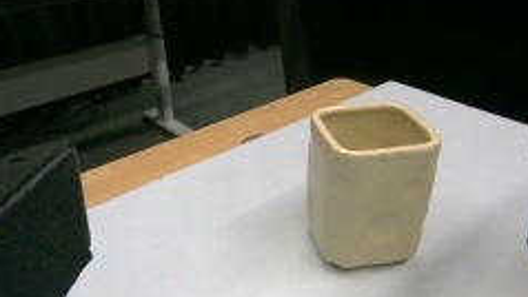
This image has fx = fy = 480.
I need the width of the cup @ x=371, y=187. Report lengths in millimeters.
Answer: Roughly 95 millimeters.
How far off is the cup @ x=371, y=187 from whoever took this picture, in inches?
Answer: Roughly 13.2 inches.
